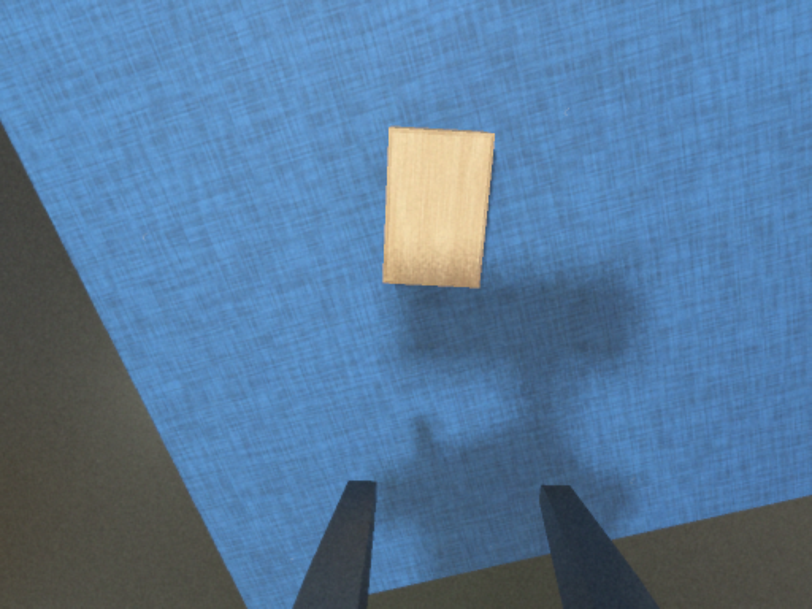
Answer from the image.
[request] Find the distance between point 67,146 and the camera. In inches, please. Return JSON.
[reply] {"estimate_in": 8.8}
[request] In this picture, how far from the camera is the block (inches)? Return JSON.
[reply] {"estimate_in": 7.8}
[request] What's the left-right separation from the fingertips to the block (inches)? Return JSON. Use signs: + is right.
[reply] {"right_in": -0.1}
